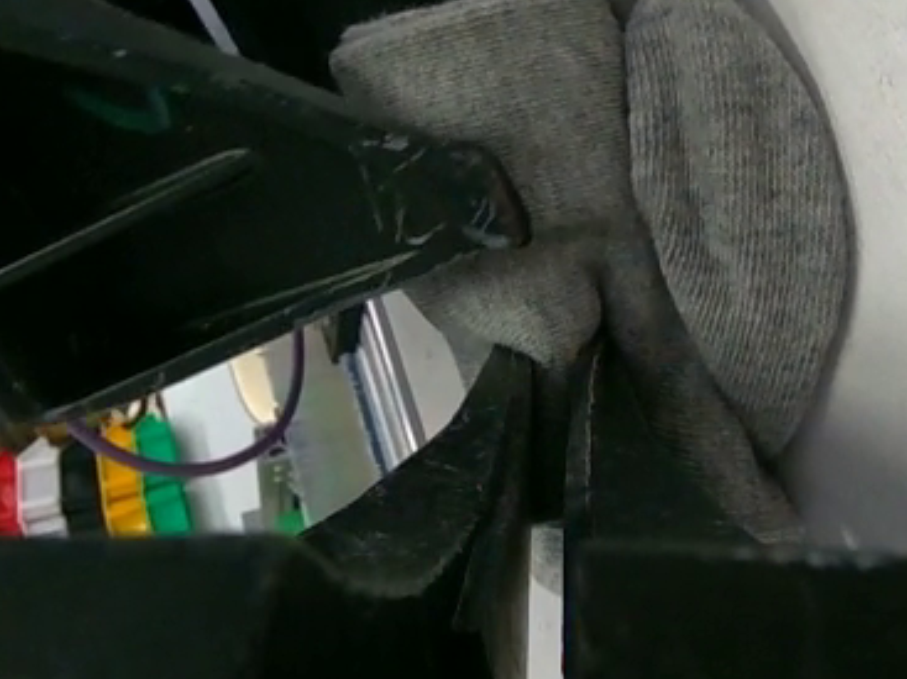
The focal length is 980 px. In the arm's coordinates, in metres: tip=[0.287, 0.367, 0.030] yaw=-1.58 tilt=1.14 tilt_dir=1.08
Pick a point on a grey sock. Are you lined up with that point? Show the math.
Grey sock: at (661, 139)
Going straight down, the gripper lands at: (697, 324)
Offset right in the picture ≈ 0.012 m, ignoring height (the point only appears left of the landing spot because of the viewpoint)
Offset up in the picture ≈ 0.037 m
Picture right, in the arm's axes = (cos(yaw), sin(yaw)) = (cos(-1.58), sin(-1.58)) = (-0.009, -1.000)
Picture up, in the arm's axes = (-sin(yaw), cos(yaw)) = (1.000, -0.009)
Move = offset right · picture right + offset up · picture up = 0.012 · (-0.009, -1.000) + 0.037 · (1.000, -0.009) = (0.037, -0.012) m
Target = tip + move = (0.287, 0.367) + (0.037, -0.012) = (0.324, 0.355) m
Length of the move = √(0.037² + (-0.012)²) = 0.039 m
Lined up (within 0.02 m)? 0.039 ≥ 0.02, so no
